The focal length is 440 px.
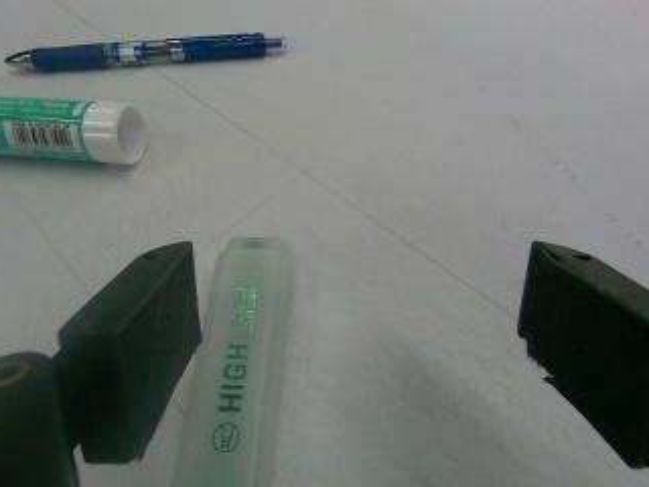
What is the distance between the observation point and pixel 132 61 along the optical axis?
0.756 feet

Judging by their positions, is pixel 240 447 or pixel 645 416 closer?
pixel 645 416

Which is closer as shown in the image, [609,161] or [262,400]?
[262,400]

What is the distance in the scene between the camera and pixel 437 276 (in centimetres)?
15.1

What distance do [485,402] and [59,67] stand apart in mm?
255

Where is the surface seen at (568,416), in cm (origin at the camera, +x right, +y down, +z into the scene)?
(6.8, 4.9, 12.3)

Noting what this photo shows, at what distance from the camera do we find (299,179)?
18.0 cm

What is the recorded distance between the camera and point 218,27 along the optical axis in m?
0.25

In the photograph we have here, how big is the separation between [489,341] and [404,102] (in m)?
0.12

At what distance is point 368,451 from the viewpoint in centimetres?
11.9

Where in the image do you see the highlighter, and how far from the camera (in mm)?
(240, 366), 120 mm

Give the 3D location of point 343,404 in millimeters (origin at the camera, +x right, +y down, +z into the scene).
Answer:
(5, 47, 127)

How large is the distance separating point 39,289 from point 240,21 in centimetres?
18.7

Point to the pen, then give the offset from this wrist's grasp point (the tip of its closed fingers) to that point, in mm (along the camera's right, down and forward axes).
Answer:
[142, 51], offset (-103, -109, 116)

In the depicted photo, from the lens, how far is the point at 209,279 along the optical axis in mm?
153

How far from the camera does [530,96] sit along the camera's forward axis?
20.8 cm

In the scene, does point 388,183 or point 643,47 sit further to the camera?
point 643,47

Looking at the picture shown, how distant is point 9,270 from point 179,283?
112 millimetres

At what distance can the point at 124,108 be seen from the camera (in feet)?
0.57
